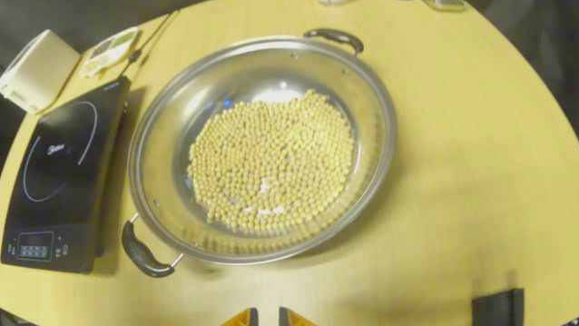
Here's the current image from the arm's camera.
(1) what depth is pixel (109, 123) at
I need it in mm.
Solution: 373 millimeters.
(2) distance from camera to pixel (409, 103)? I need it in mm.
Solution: 338 millimeters.
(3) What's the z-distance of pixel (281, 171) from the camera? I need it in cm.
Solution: 31.3 centimeters.
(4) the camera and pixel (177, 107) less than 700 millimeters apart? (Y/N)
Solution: Y.
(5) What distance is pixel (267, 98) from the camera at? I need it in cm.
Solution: 36.8 centimeters.
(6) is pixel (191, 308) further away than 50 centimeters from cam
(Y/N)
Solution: N.
